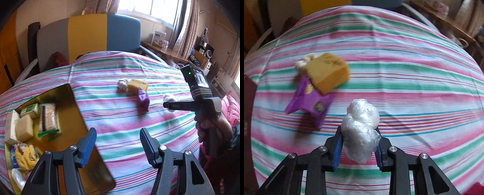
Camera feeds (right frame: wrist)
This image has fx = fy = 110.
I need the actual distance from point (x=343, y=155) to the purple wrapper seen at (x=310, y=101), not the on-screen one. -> Roughly 0.083 m
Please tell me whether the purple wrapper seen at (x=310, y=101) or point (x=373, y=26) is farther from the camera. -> Point (x=373, y=26)
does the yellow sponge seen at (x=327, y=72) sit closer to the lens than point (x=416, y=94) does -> Yes
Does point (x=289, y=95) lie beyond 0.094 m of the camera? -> Yes
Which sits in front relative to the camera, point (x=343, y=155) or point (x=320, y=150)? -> Point (x=320, y=150)
